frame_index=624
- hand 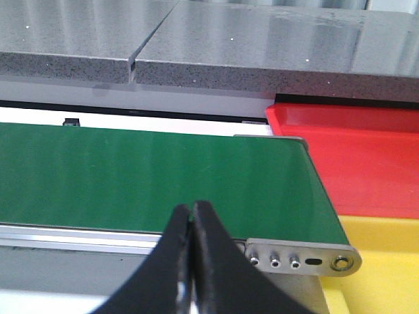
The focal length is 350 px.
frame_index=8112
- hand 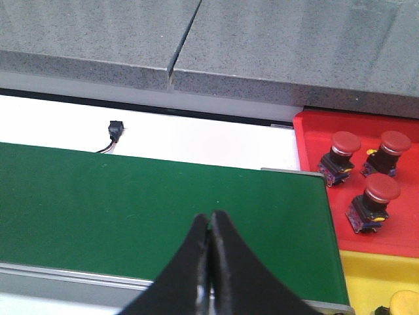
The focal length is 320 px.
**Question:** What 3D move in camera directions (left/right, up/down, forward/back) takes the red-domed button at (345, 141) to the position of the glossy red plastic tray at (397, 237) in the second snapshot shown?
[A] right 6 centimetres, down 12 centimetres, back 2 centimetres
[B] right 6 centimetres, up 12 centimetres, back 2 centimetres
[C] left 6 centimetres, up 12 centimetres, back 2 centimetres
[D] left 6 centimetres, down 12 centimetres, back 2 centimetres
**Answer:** [A] right 6 centimetres, down 12 centimetres, back 2 centimetres

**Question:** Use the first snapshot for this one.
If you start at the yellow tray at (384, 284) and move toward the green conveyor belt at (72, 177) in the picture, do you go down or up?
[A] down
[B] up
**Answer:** [B] up

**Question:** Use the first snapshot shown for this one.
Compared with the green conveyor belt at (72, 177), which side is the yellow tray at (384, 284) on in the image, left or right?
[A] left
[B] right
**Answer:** [B] right

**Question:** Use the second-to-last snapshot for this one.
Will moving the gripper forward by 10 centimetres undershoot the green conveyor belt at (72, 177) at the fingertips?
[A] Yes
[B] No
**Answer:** [A] Yes

